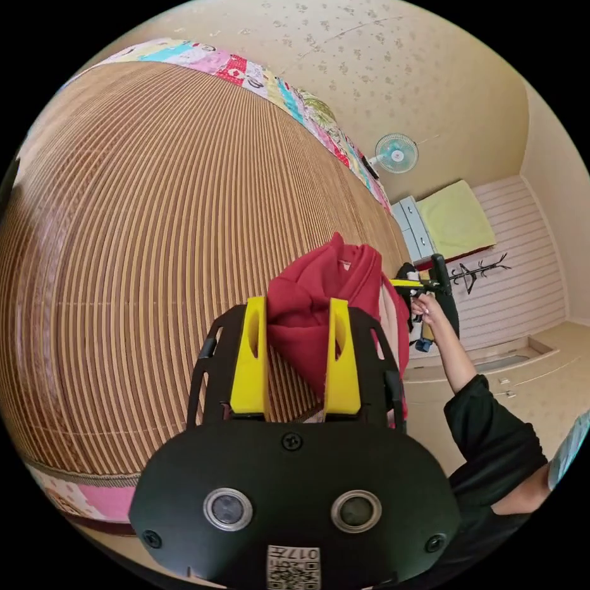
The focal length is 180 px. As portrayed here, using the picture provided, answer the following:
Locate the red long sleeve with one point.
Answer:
(323, 296)

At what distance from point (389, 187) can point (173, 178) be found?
2.884 m

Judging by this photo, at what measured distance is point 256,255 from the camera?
0.870ft

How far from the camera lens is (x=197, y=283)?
7.54 inches

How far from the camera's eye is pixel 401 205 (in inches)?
95.28

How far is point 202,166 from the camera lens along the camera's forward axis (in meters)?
0.230

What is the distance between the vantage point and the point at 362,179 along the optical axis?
1.085 m

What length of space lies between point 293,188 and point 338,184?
1.280ft

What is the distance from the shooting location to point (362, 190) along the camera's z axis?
971 millimetres

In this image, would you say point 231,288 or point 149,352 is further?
point 231,288

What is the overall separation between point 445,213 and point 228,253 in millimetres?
3284

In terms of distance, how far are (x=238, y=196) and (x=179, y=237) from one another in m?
0.131

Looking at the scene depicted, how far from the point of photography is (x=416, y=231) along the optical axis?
2297 mm

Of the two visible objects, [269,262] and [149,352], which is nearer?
[149,352]

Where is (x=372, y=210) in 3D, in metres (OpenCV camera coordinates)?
(0.472, -0.525, 0.974)

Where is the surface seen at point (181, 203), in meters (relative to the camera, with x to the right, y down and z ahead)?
(-0.155, -0.124, 0.196)

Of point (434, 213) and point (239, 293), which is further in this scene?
point (434, 213)

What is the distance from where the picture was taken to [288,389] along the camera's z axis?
0.758 ft
